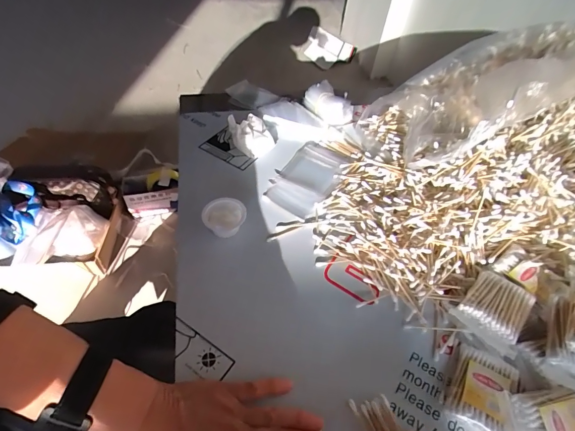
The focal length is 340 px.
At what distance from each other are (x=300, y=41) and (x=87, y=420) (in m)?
1.837

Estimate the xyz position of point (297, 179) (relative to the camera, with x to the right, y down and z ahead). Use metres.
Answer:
(0.016, -0.055, 0.520)

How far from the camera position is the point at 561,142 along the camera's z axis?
54.5cm

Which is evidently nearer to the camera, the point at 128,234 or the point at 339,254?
the point at 339,254

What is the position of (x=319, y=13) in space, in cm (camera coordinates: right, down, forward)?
(18.6, -117.7, 199.8)

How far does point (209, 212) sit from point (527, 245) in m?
0.405

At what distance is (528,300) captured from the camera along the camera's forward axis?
37.2cm

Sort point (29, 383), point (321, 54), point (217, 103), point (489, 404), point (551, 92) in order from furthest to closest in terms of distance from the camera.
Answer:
1. point (321, 54)
2. point (217, 103)
3. point (551, 92)
4. point (489, 404)
5. point (29, 383)

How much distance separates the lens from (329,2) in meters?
2.036

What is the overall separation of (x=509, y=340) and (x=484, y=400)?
0.064 metres

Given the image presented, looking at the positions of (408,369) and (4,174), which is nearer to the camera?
(408,369)

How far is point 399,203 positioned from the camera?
46.4 cm

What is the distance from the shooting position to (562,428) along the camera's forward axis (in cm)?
31.0

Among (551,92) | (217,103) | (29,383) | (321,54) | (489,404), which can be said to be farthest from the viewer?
(321,54)

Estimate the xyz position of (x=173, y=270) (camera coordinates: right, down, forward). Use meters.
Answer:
(-0.298, 0.144, 0.901)

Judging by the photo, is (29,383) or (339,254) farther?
(339,254)

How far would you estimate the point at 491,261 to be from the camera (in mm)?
416

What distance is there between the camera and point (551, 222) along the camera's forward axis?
0.437 metres

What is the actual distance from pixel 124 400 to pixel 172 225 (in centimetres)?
78.3

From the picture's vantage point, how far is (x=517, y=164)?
44.6cm

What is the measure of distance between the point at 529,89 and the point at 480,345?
1.010 ft

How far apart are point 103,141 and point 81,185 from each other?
1.650 feet

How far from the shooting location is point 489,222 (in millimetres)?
428
